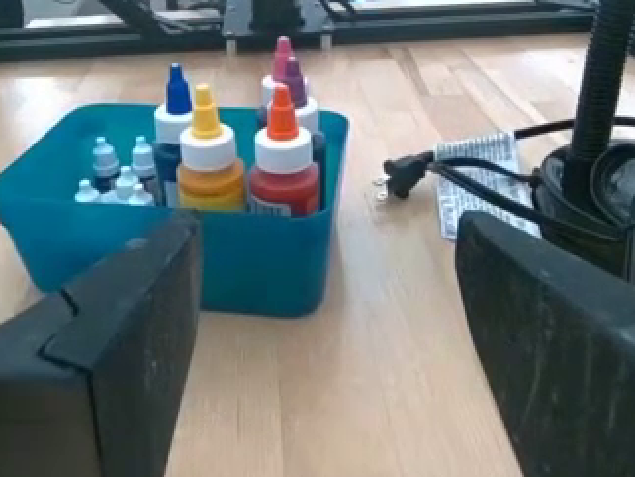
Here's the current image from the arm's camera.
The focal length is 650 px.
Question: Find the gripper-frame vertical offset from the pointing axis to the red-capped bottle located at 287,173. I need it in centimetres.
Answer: 5.7 centimeters down.

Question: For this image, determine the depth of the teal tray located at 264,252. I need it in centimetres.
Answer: Approx. 29.9 centimeters.

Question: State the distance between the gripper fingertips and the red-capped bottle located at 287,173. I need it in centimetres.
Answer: Approx. 18.7 centimeters.

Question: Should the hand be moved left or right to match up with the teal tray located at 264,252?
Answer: Left.

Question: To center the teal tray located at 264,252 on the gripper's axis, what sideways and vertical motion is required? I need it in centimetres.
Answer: 1.4 centimeters left, then 9.3 centimeters down.

